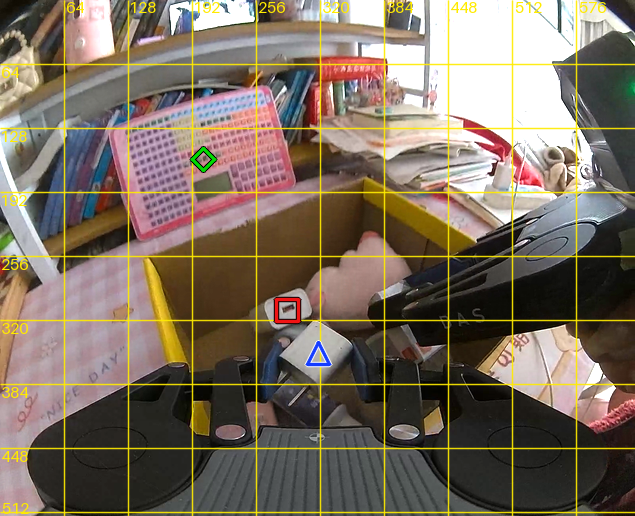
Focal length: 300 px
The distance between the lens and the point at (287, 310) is 26.4 centimeters.
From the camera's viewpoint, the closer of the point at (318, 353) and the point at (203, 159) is the point at (318, 353).
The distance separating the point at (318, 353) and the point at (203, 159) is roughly 46.6 centimeters.
